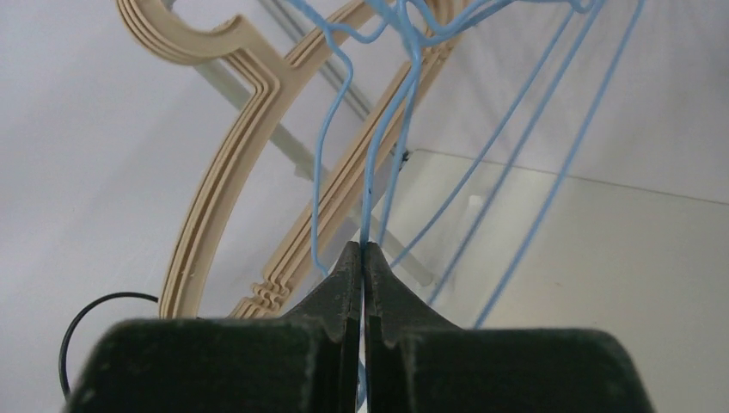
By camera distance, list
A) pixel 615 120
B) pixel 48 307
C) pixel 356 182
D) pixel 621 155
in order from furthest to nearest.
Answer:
1. pixel 48 307
2. pixel 621 155
3. pixel 615 120
4. pixel 356 182

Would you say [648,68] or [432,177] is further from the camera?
[432,177]

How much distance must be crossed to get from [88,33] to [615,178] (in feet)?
2.69

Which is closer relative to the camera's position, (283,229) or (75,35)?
(75,35)

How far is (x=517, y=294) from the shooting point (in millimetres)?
542

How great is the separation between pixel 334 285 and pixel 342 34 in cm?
27.7

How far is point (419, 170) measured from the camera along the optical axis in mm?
849

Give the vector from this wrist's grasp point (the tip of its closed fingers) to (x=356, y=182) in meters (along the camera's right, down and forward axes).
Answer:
(-0.009, -0.039, 0.197)

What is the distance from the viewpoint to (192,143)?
68.2 cm

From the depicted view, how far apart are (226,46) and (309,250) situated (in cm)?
17.3

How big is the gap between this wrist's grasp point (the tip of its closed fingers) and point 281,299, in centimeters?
19.2

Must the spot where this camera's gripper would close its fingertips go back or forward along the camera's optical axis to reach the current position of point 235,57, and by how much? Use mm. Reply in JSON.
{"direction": "forward", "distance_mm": 115}

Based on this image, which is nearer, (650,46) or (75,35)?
(650,46)

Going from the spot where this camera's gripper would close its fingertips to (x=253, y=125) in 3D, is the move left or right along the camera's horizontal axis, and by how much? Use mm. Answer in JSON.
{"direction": "left", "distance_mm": 83}

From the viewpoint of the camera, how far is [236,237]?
77.3 centimetres

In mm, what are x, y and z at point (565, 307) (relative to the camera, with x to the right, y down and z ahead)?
(264, 135, 492)

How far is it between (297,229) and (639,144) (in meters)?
0.43

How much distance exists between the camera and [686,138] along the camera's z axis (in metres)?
0.41

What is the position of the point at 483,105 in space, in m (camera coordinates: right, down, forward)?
(0.184, -0.161, 0.589)

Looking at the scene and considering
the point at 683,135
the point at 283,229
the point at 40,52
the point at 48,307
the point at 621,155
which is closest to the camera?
the point at 683,135

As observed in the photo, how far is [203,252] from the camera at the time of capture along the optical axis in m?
0.27

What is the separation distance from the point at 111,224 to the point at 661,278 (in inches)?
32.58

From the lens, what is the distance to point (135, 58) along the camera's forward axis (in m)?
0.60

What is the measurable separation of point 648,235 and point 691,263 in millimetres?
57

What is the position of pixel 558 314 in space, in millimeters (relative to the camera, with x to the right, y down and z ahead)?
(255, 144, 493)

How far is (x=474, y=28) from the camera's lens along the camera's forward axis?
1.538 ft

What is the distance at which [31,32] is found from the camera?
1.721ft
